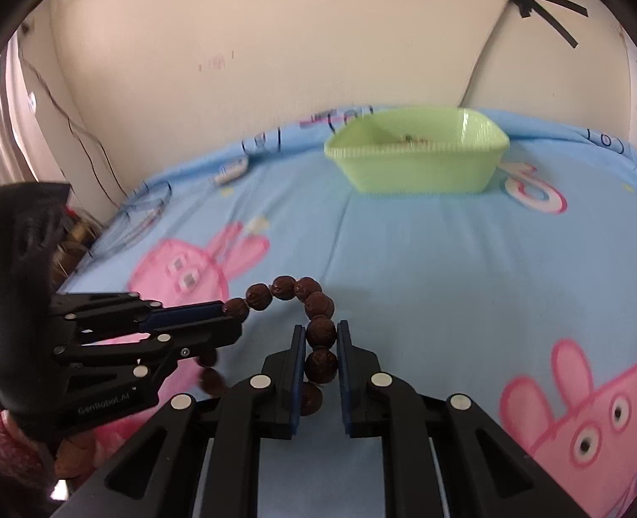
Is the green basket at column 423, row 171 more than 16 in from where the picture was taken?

no

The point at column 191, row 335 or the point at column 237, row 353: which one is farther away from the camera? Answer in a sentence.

The point at column 237, row 353 is the more distant one.

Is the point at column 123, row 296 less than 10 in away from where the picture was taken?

yes

